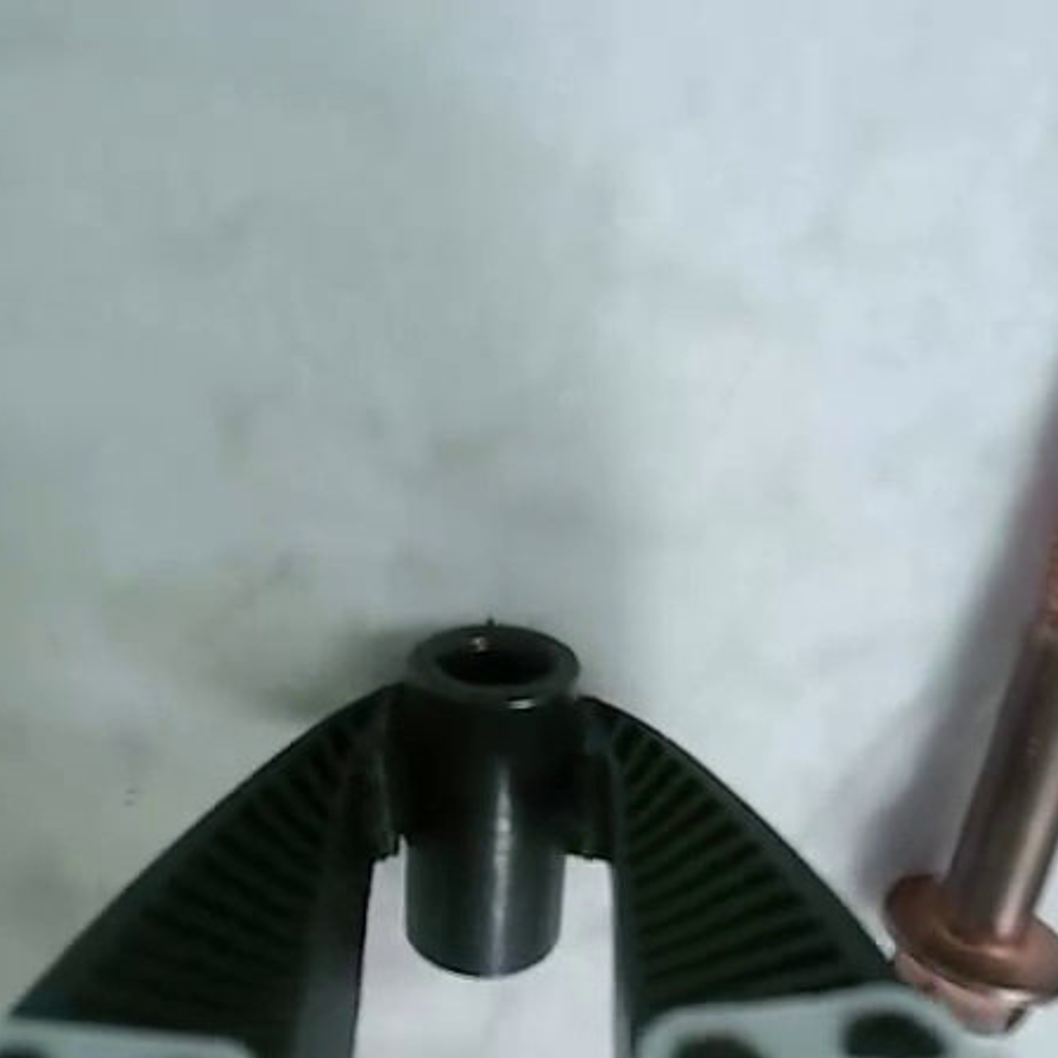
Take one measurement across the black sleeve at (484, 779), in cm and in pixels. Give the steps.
Real size ≈ 4.3 cm
Edge pixels: (484, 627), (484, 976)
Size in the image = 976 - 627 = 349 px
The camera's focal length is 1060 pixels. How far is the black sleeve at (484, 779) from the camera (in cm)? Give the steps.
Depth = focal length * real size / size in the image = 1060 * 4.3 / 349 = 13.1 cm
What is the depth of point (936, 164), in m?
0.111
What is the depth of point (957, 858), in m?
0.142
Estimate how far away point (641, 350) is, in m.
0.119
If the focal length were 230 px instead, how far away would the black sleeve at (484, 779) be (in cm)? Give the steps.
Depth = focal length * real size / size in the image = 230 * 4.3 / 349 = 2.8 cm
